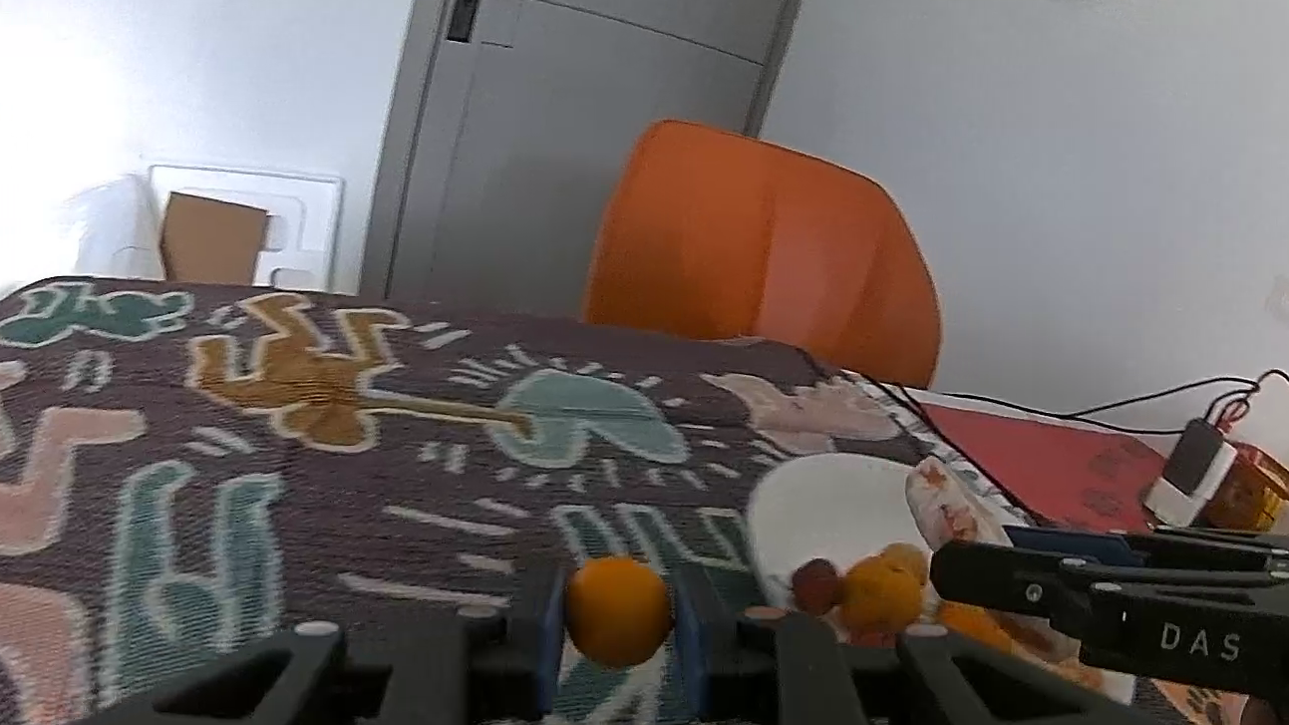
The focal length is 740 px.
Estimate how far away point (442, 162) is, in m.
1.566
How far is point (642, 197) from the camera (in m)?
0.746
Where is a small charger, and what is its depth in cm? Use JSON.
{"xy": [1197, 472], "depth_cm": 55.2}
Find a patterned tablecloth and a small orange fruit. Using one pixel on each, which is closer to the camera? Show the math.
Patterned tablecloth: pixel (136, 457), depth: about 27.4 cm
Small orange fruit: pixel (619, 608), depth: about 12.6 cm
Comparison: 12.6 < 27.4
Closer to the camera: small orange fruit
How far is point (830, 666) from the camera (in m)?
0.086
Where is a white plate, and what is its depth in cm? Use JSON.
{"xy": [823, 507], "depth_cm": 35.4}
